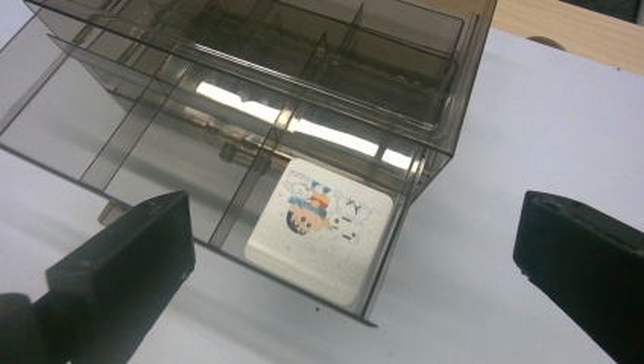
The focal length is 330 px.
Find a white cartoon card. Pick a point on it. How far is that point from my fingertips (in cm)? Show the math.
Where the fingertips would meet: pixel (347, 200), depth ≈ 11.2 cm
White cartoon card: pixel (316, 237), depth ≈ 15.5 cm
Ahead = object depth − fingertip depth = 15.5 − 11.2 = 4.3 cm
Right of the fingertips ≈ -1.1 cm
Down from the fingertips ≈ 2.0 cm
Distance = √(ahead² + right² + down²) = √(4.3² + (-1.1)² + 2.0²) = 4.9 cm
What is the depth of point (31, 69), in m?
0.28
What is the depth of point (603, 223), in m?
0.07
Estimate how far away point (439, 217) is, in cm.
23.7
